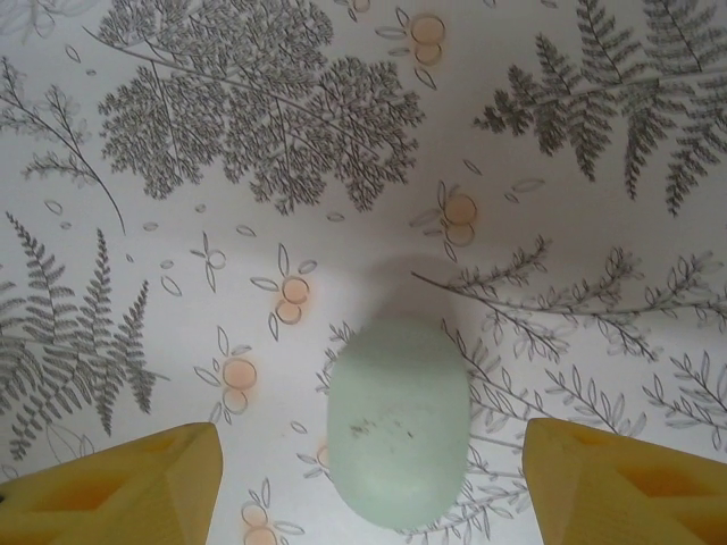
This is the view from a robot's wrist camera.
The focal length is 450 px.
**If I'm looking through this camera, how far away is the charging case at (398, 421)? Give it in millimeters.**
122 mm

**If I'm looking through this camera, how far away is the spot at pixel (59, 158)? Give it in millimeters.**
172 mm

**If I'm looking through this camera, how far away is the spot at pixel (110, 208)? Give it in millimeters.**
168 mm

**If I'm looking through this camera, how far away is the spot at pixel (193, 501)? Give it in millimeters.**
81 mm

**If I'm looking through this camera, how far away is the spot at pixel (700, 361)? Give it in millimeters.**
130 mm

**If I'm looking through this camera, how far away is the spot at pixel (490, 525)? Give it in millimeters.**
143 mm

